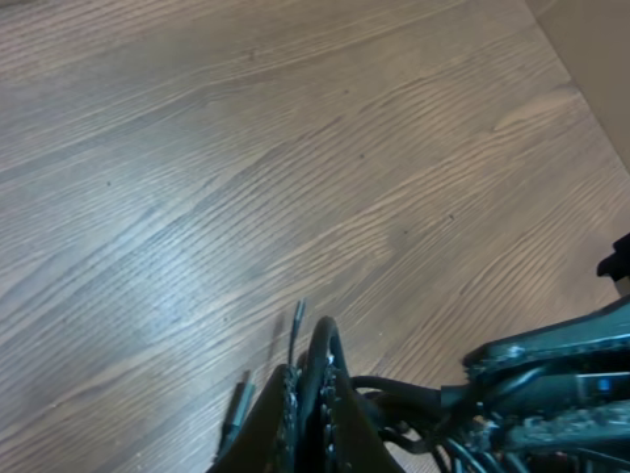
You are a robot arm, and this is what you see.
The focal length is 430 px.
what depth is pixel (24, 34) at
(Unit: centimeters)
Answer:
44.3 cm
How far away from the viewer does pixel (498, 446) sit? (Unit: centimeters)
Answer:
10.5 cm
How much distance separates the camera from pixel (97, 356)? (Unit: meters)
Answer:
0.403 m
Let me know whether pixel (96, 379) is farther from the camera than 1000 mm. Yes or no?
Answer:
no
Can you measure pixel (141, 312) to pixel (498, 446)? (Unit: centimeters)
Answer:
38.9 cm
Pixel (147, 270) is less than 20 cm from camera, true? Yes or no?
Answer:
no
